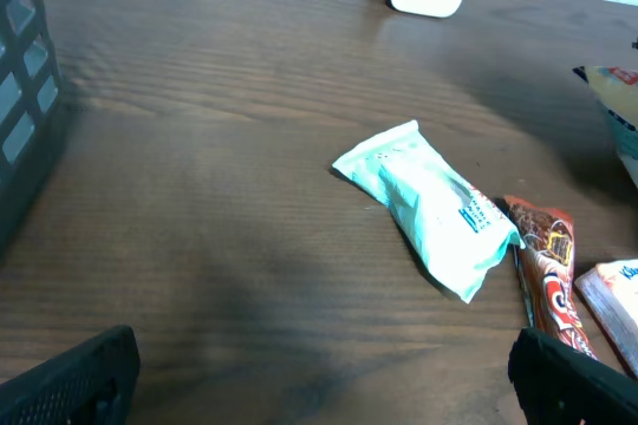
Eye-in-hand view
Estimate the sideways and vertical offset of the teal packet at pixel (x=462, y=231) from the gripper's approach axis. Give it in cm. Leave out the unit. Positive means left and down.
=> -8.5, 3.9
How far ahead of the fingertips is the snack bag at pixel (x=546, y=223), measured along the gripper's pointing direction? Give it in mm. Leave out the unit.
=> 155
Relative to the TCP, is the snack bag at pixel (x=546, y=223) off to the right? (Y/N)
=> Y
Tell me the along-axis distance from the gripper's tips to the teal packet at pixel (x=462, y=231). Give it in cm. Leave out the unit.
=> 13.0
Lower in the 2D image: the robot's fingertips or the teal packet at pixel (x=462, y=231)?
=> the robot's fingertips
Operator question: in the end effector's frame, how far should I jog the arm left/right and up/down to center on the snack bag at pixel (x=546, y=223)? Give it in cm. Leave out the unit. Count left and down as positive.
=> -15.1, 4.6
